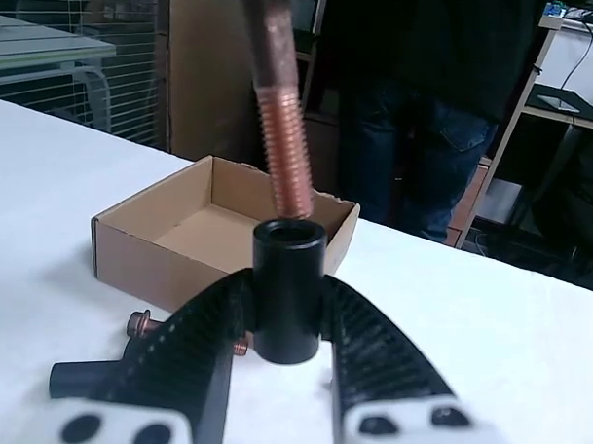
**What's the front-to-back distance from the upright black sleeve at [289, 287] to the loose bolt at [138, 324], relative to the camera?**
16.1 cm

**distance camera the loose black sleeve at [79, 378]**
24.4 cm

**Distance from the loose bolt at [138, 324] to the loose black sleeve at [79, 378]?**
4.9 cm

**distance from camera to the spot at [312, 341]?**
13.4 cm

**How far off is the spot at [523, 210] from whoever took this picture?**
198.5 cm

